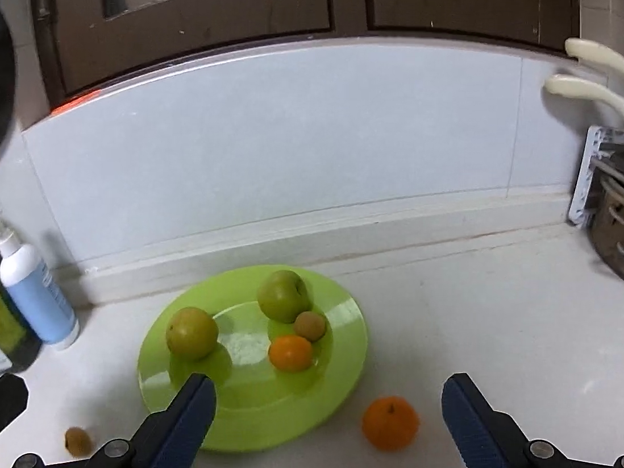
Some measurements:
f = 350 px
If a slot were cut just big enough for the green apple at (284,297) to pass through lying flat, could the round lime-green plastic plate at (265,408) also pass through it? No.
Shooting from very close at one fixed distance, which of the green apple or the round lime-green plastic plate at (265,408) would need fewer photos stitched together to cover all of it? The green apple.
